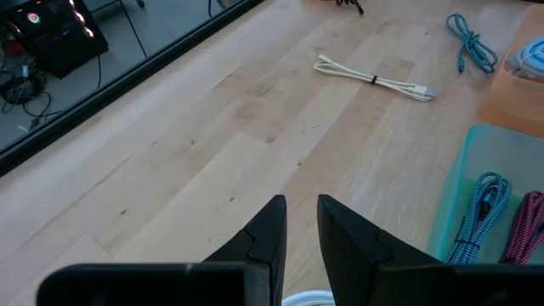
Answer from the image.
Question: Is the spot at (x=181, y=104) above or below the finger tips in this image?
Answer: above

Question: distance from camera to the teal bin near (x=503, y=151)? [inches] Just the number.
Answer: 12.0

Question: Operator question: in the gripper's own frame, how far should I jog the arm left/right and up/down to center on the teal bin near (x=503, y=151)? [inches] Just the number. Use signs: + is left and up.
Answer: [-9.7, -1.7]

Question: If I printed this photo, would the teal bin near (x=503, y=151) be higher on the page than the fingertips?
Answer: yes

